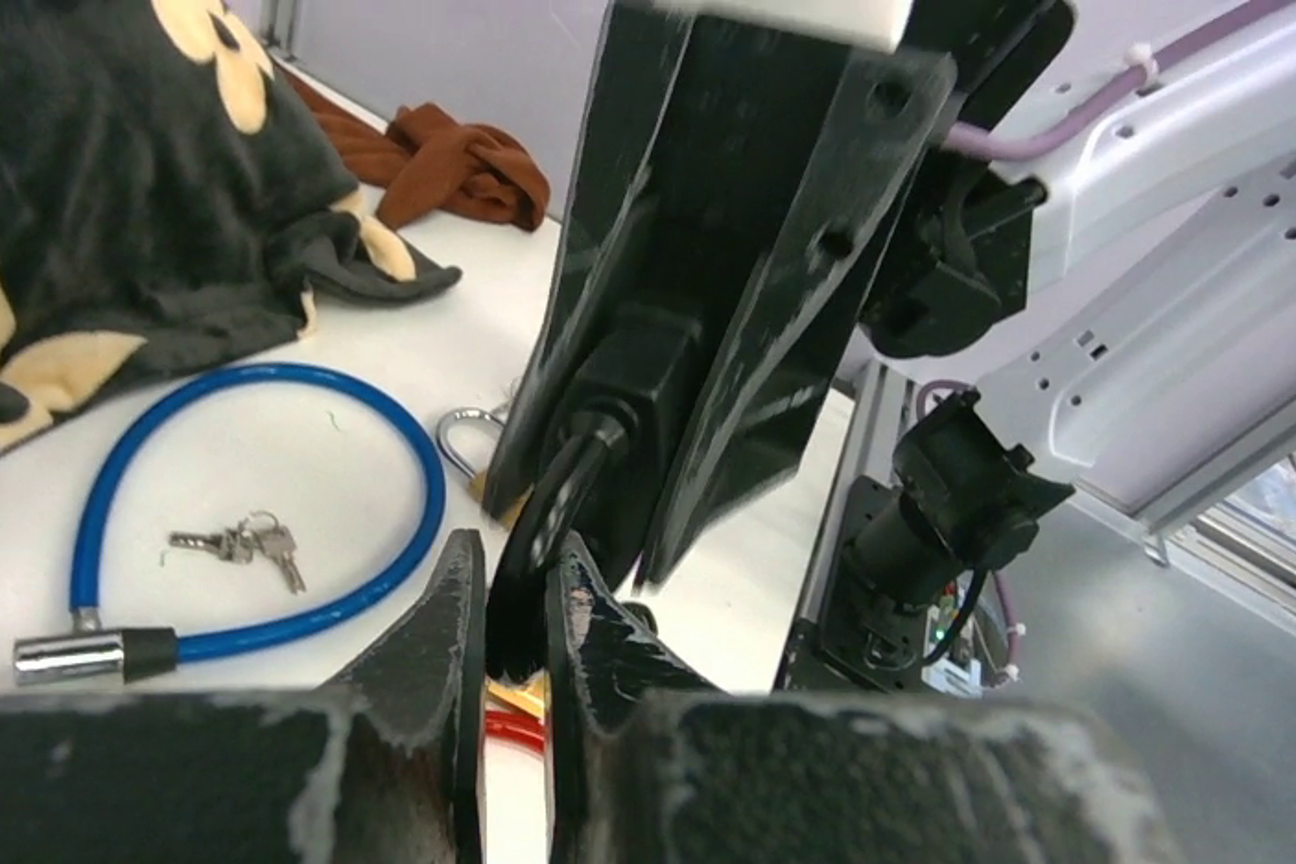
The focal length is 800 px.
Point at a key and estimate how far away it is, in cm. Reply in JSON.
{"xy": [273, 542], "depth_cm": 41.2}
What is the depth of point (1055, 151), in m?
0.290
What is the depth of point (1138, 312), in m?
0.400
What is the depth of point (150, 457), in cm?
42.4
